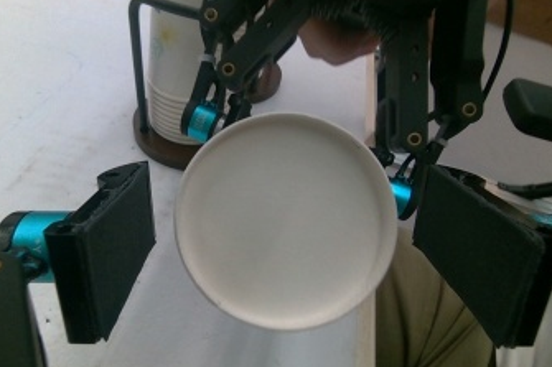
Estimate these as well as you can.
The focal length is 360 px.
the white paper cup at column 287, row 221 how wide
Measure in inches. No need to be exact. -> 3
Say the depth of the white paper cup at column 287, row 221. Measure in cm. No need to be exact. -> 12
